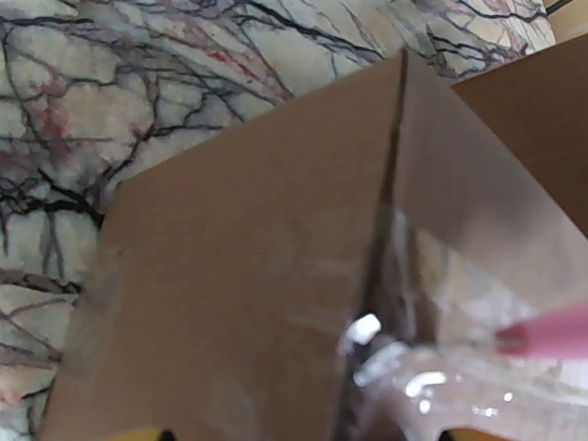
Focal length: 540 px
Prompt: Should the robot shift its gripper right or left to close the space between the gripper and the box @ (226, 291)?
Response: left

Prompt: If the gripper moves 0.1 m straight forward, do its fingertips overshoot the position level with the box @ (226, 291)? (Y/N)
Response: Y

